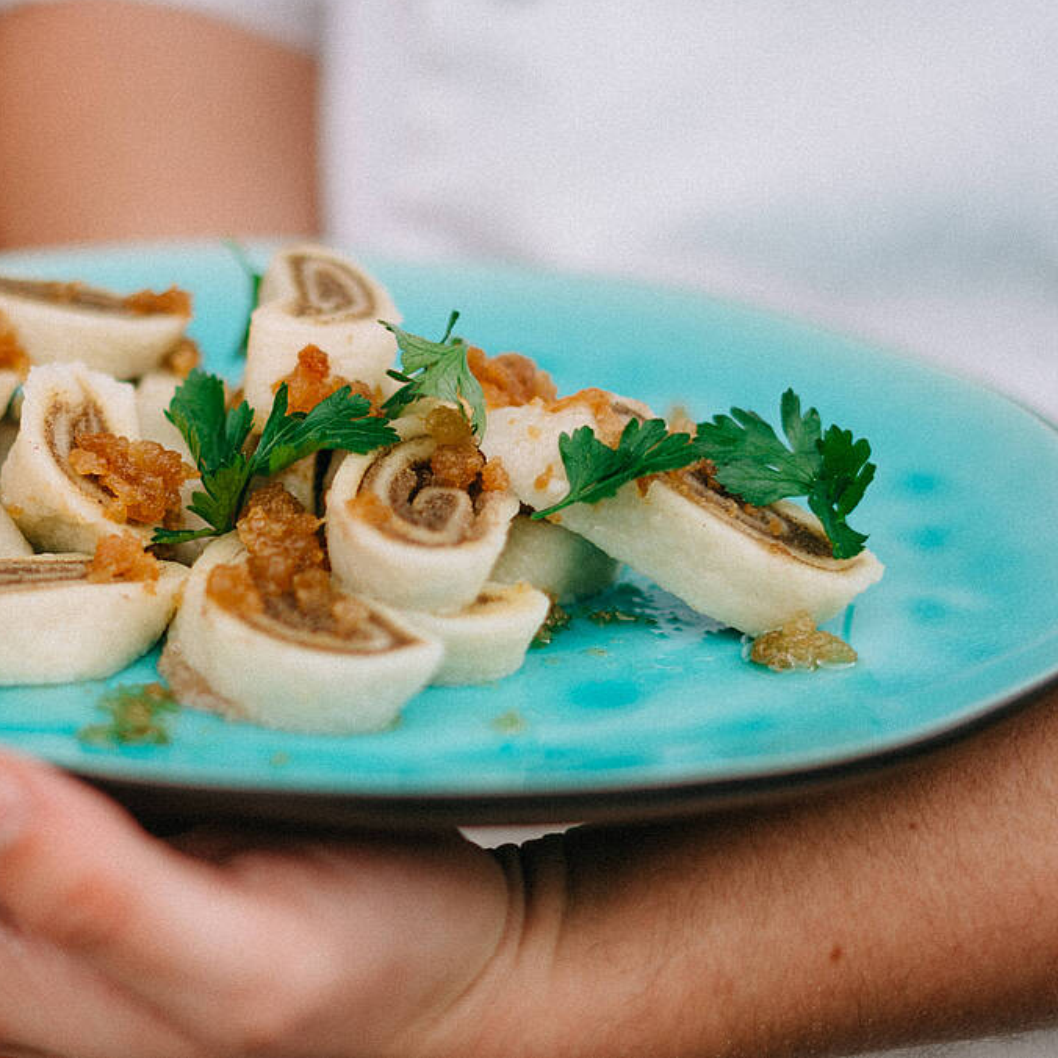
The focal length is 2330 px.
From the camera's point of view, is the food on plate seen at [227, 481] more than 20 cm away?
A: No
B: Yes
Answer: B
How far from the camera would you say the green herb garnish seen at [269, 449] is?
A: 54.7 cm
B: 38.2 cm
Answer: B
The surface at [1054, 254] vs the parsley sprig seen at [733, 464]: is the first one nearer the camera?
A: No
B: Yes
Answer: A
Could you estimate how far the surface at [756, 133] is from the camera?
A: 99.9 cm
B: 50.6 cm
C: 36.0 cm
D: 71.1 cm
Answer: B
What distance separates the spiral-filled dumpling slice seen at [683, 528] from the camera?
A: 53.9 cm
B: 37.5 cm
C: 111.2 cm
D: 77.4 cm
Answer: B
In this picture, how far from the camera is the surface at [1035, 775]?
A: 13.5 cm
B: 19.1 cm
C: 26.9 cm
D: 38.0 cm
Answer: D
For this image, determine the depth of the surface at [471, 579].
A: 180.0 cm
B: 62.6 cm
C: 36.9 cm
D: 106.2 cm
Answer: C
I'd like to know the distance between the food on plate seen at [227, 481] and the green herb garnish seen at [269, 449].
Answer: 0.9 cm
